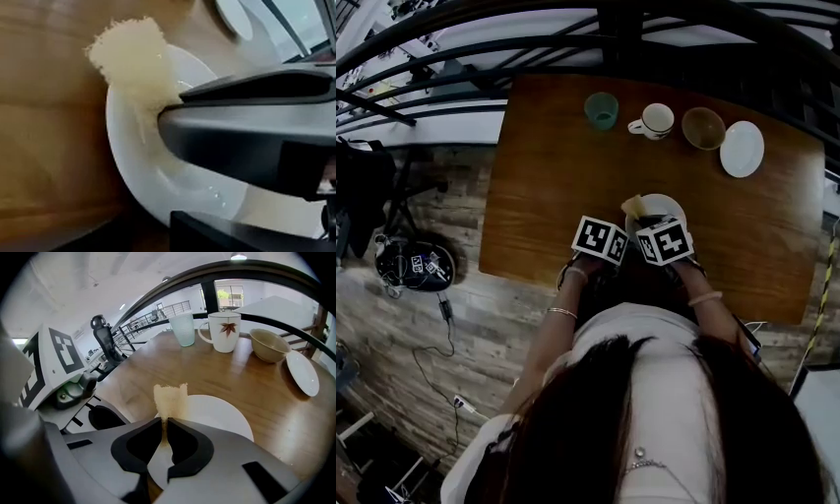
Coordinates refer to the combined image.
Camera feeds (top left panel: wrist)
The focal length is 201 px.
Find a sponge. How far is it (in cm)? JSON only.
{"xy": [133, 60], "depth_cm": 9.4}
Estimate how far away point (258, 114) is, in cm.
6.9
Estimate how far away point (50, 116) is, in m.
0.10
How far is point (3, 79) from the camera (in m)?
0.09
